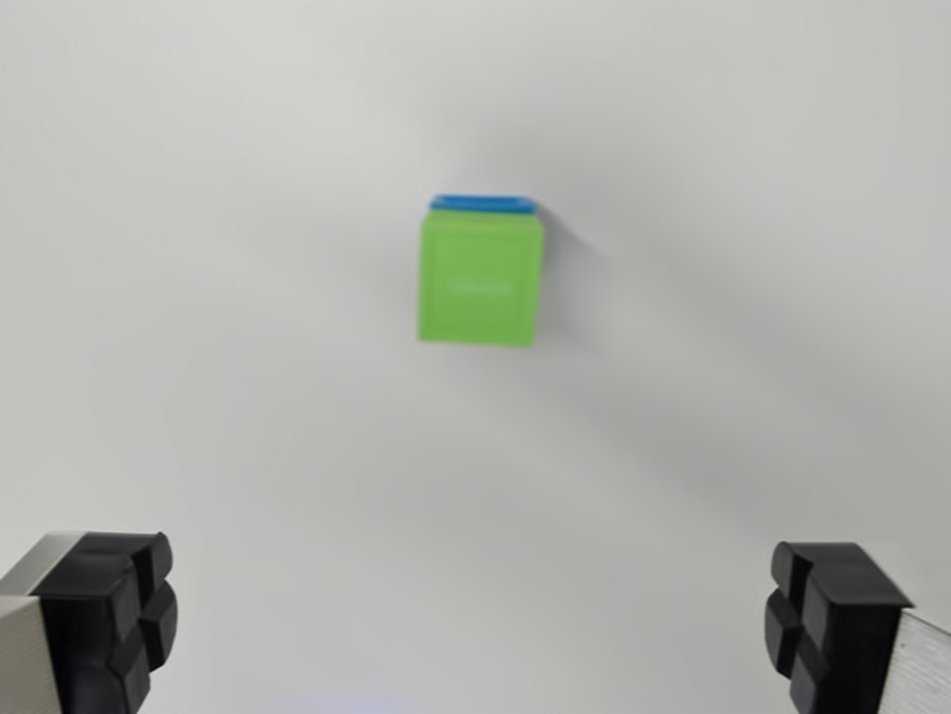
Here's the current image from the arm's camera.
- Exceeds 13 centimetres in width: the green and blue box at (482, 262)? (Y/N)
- N
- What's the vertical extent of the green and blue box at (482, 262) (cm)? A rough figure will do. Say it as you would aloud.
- eleven centimetres
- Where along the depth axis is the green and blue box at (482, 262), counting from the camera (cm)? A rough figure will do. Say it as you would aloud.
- thirty-three centimetres
